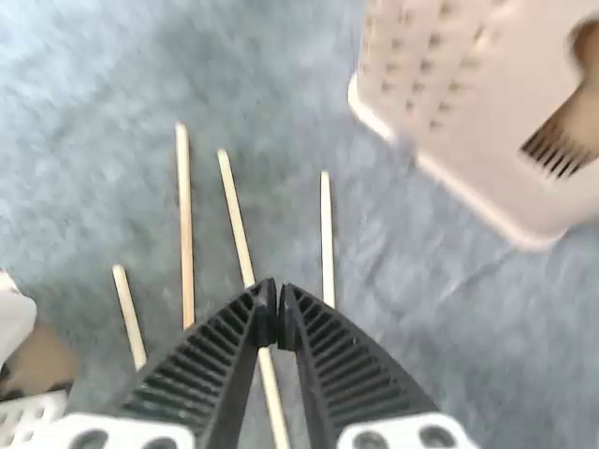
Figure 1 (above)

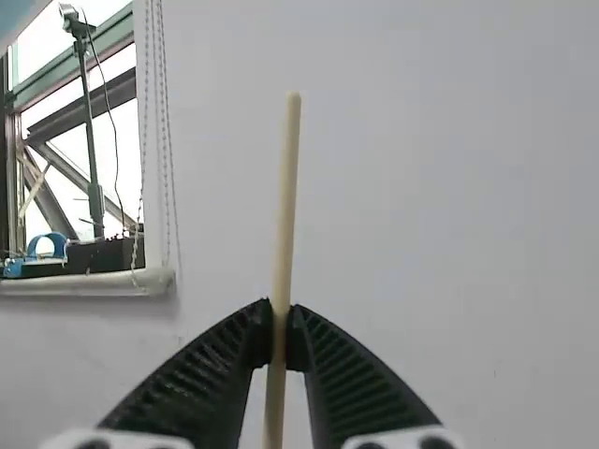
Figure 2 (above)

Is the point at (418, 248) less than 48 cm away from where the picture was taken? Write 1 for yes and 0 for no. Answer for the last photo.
1

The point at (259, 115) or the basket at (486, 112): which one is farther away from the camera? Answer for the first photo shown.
the point at (259, 115)

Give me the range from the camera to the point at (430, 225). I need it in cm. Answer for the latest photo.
33.5 cm

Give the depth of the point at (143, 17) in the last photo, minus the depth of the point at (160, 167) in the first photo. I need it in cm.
28.1 cm

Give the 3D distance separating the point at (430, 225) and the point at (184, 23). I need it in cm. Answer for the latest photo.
36.8 cm

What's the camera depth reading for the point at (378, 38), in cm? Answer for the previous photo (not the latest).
20.5 cm

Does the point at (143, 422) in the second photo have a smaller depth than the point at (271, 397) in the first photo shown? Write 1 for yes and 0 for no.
1

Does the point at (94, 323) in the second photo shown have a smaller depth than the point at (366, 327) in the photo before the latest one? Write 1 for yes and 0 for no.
0

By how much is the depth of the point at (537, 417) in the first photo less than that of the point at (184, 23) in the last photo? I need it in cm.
29.2 cm

